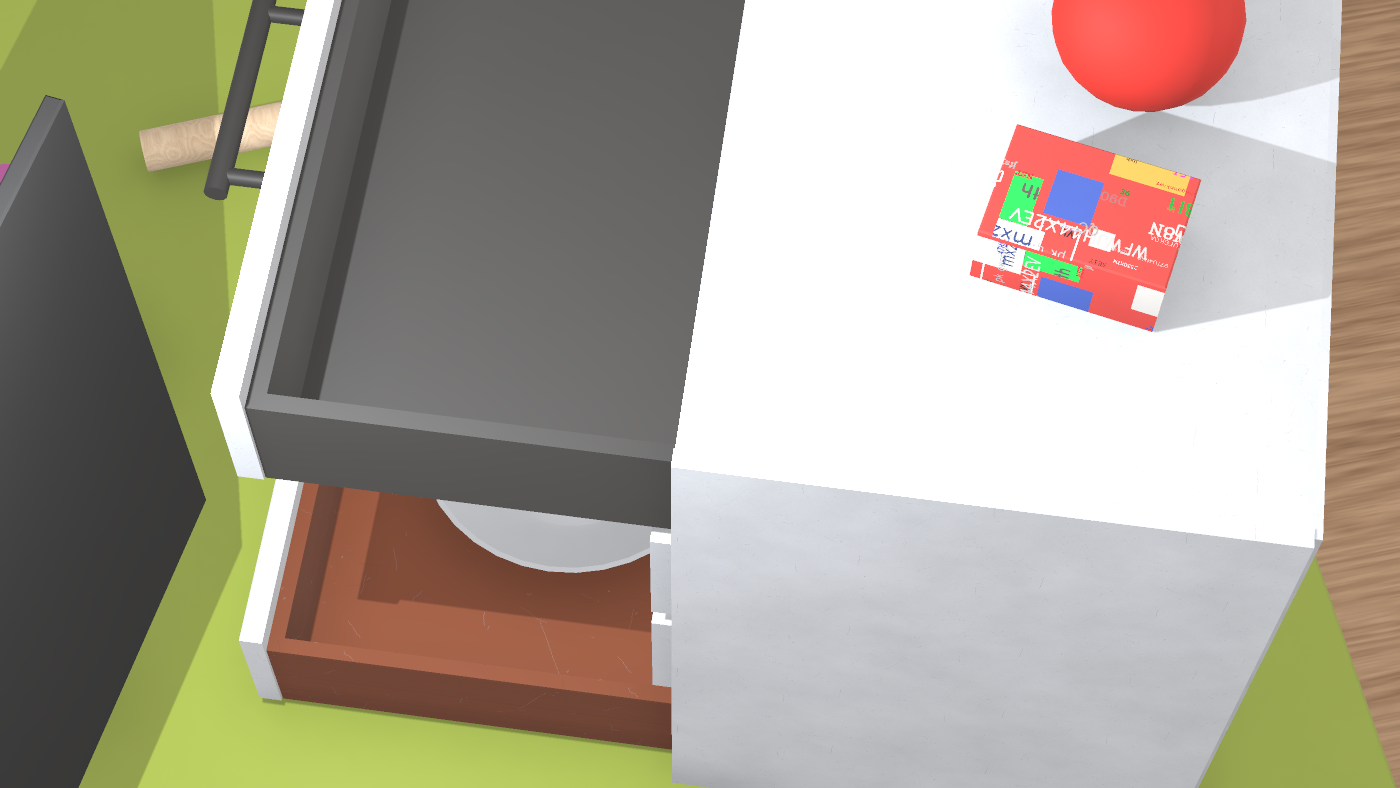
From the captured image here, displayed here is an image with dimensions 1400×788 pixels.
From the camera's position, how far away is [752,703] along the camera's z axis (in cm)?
135.1

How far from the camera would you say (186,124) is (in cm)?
162.9

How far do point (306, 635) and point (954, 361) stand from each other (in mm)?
480

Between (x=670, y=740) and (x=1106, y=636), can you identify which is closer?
(x=1106, y=636)

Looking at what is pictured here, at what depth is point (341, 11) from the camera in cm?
126.2

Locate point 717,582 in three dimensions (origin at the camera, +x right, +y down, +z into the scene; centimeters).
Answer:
(0.8, 8.4, 122.6)

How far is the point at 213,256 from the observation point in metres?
1.616

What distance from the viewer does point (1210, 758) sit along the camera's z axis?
134.5 centimetres

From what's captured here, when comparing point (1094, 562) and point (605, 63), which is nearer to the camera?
point (1094, 562)

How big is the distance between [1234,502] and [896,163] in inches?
8.22

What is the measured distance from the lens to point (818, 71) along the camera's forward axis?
3.997ft

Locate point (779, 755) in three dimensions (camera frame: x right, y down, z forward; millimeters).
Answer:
(41, 185, 1410)

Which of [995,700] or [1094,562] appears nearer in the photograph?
[1094,562]

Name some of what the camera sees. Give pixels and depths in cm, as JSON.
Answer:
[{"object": "box", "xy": [1084, 227], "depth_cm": 113.9}]

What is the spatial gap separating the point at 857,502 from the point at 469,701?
0.381 meters

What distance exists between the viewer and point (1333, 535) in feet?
7.220

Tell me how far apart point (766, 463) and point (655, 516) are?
9.6 centimetres

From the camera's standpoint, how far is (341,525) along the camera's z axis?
152.4cm
